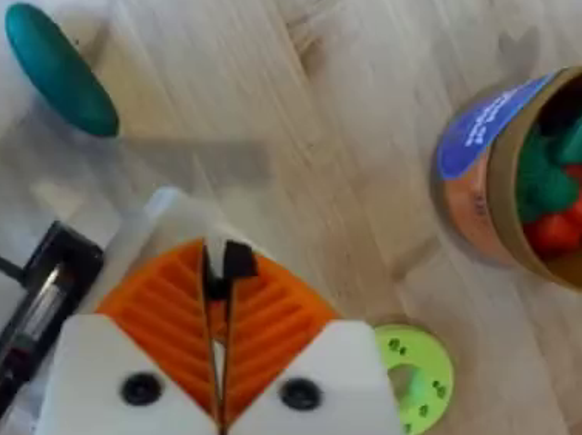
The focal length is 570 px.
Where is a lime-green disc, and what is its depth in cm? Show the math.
Location: (416, 380)
Edge pixels: (405, 324), (436, 423)
Size in the image = √((436 − 405)² + (423 − 324)²) = 104 px
Actual size ≈ 8.1 cm
Depth = focal length × actual size / size in the image = 570 × 8.1 / 104 = 44.4 cm
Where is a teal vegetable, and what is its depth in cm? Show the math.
Location: (59, 68)
Edge pixels: (38, 89), (81, 57)
Size in the image = √((81 − 38)² + (89 − 57)²) = 54 px
Actual size ≈ 3.3 cm
Depth = focal length × actual size / size in the image = 570 × 3.3 / 54 = 34.8 cm
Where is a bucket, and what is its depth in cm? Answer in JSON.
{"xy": [456, 202], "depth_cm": 38.4}
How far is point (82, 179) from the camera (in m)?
0.370
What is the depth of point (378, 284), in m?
0.425
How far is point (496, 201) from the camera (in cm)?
34.0
